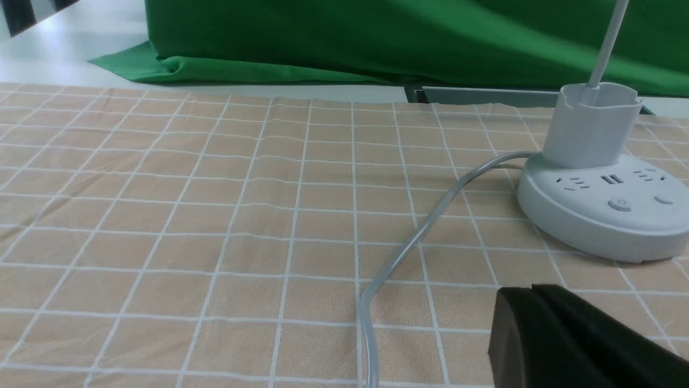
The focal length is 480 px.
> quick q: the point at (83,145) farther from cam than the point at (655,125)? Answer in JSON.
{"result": false}
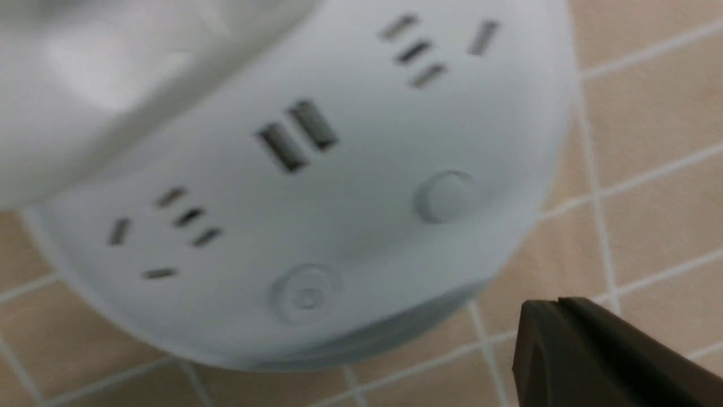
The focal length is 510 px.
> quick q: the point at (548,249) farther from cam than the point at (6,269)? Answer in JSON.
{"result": true}
